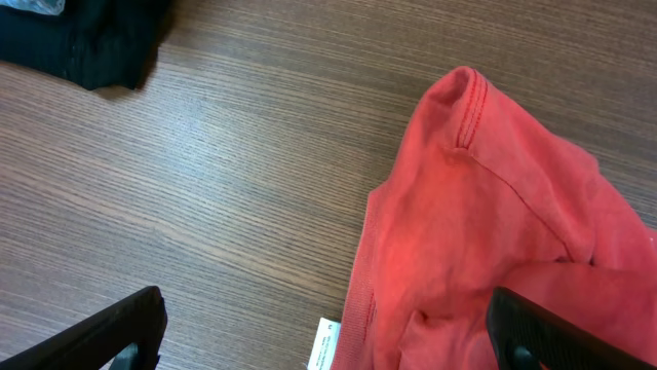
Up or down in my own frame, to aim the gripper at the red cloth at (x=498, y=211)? Down
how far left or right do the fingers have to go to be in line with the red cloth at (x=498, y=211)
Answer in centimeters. 10.0 centimetres to the right
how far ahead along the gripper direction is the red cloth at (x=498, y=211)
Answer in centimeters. Around 9.8 centimetres
